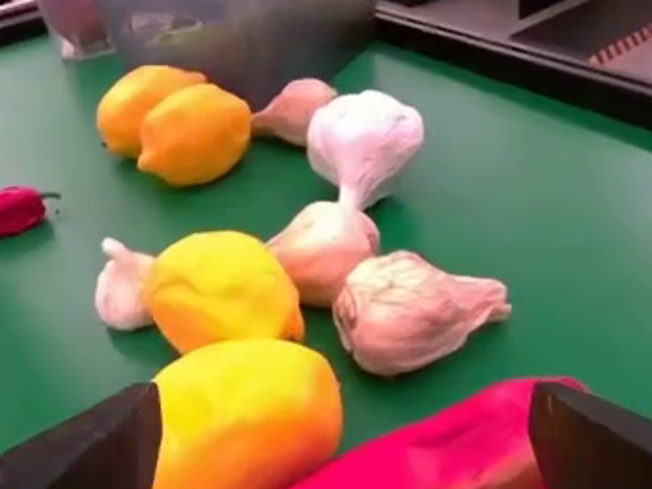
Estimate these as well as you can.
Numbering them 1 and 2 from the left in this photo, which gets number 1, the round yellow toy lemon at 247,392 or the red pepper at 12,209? the red pepper
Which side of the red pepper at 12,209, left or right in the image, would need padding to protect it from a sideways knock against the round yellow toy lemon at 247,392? right
